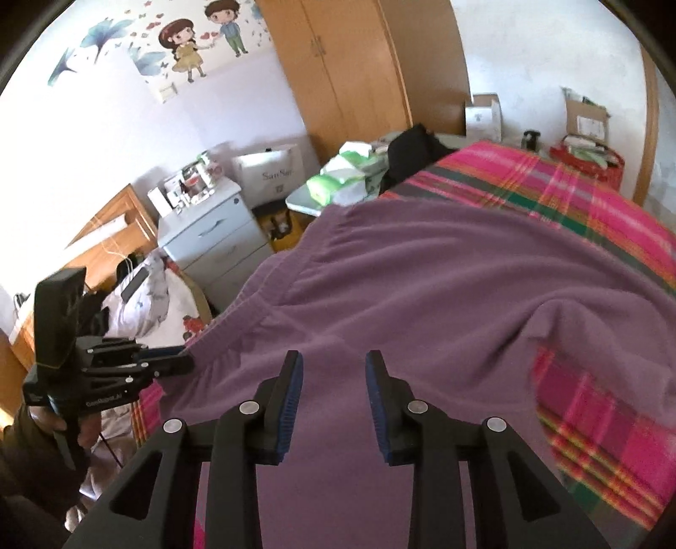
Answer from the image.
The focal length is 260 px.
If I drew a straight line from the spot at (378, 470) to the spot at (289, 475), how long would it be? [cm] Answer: 6.2 cm
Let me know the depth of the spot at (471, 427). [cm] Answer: 6.8 cm
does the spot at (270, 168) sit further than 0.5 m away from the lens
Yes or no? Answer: yes
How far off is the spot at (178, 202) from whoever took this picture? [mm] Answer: 995 mm
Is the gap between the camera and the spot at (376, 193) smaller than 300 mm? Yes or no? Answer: no
